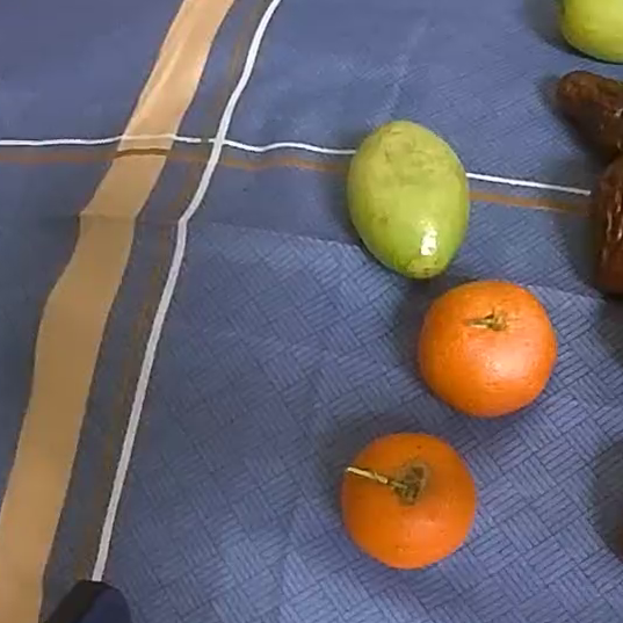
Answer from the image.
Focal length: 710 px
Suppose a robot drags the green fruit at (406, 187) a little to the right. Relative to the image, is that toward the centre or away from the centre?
away from the centre

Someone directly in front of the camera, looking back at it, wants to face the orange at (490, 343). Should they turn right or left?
left

